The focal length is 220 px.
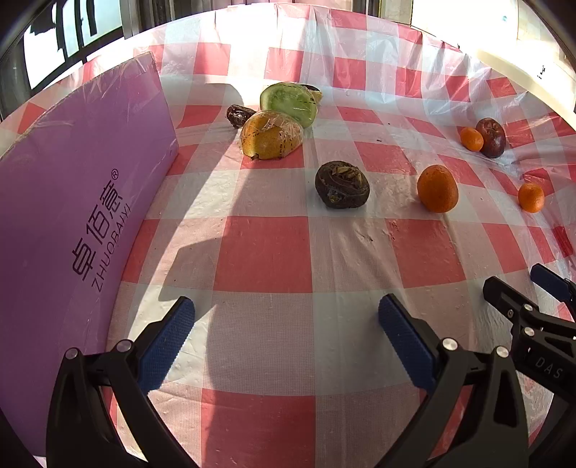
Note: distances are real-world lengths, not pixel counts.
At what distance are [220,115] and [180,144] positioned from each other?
3.14 inches

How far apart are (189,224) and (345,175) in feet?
0.375

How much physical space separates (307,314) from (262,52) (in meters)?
0.341

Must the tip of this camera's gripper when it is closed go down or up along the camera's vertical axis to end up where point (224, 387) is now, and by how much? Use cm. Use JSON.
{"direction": "down", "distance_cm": 4.0}

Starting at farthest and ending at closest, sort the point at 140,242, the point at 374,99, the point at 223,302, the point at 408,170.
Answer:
the point at 374,99 > the point at 408,170 > the point at 140,242 > the point at 223,302

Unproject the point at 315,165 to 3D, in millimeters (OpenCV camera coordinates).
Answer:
(25, -63, 187)

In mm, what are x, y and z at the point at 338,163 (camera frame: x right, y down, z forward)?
(38, -54, 155)

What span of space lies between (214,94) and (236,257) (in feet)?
0.914

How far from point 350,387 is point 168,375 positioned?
0.094 metres

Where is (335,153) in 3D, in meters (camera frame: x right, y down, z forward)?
(0.047, -0.080, 0.200)

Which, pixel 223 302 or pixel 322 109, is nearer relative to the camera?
pixel 223 302

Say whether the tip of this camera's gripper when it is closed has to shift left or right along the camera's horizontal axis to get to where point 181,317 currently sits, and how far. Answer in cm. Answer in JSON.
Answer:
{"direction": "left", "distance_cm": 5.1}

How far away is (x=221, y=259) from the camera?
13.3cm

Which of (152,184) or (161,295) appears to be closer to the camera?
(161,295)

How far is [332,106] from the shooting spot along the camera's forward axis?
0.918ft

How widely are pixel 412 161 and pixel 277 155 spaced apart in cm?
14.1

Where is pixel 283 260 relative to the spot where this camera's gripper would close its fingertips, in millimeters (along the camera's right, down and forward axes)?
(-2, -21, 2)

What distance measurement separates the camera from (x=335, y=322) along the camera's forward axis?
0.110m

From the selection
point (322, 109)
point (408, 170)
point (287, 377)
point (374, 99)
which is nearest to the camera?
point (287, 377)

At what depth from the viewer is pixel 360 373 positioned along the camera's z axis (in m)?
0.092

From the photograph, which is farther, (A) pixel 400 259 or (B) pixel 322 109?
(B) pixel 322 109

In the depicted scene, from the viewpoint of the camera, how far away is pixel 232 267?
0.129m

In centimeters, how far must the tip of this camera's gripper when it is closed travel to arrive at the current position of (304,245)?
3.3

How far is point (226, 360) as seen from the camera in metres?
0.097

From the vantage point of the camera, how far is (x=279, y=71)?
26.8 centimetres

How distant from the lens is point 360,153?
0.660 ft

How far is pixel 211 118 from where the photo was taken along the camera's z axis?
0.261m
